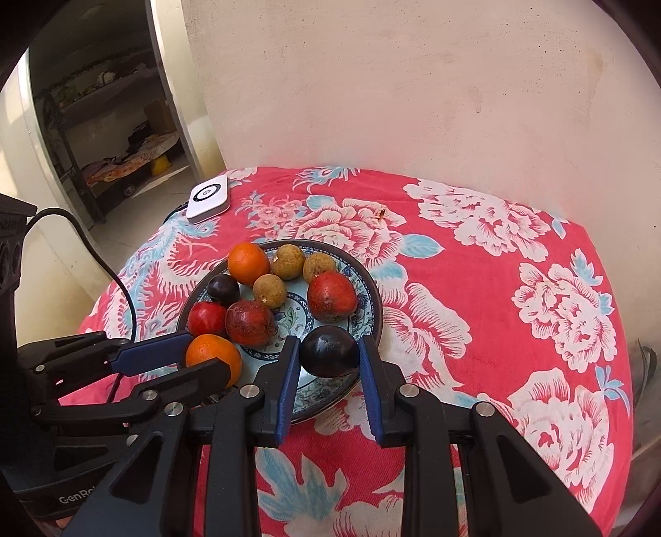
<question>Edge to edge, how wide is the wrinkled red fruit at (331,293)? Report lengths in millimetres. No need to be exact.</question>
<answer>Approx. 30 mm</answer>
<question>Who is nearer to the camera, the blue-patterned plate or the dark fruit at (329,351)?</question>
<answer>The dark fruit</answer>
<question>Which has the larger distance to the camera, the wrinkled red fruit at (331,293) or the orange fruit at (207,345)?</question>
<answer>The wrinkled red fruit</answer>
